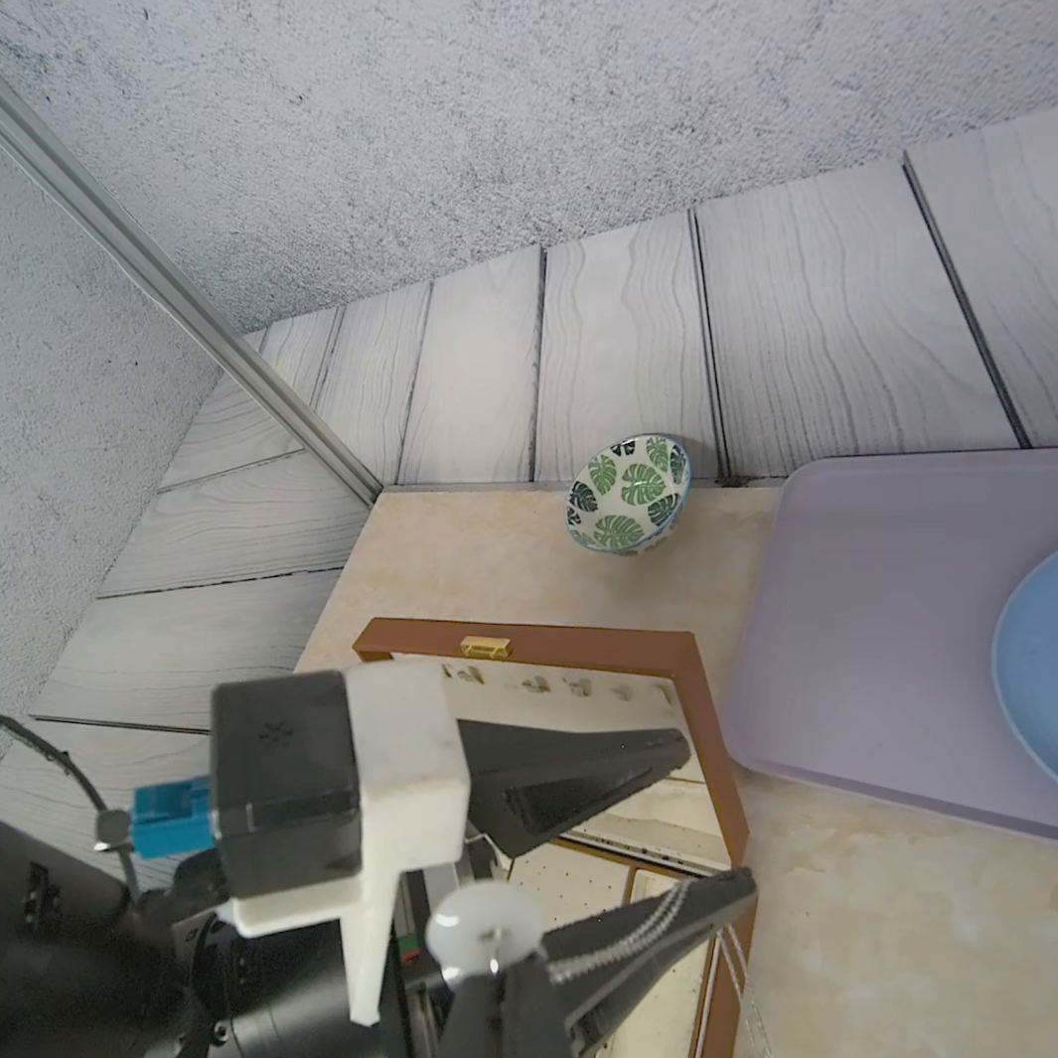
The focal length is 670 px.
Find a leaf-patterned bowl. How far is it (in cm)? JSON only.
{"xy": [636, 480], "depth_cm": 67.2}
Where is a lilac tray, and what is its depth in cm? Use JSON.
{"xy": [901, 550], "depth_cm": 51.4}
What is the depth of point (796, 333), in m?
0.518
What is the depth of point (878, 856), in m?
0.429
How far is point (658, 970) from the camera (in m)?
0.163
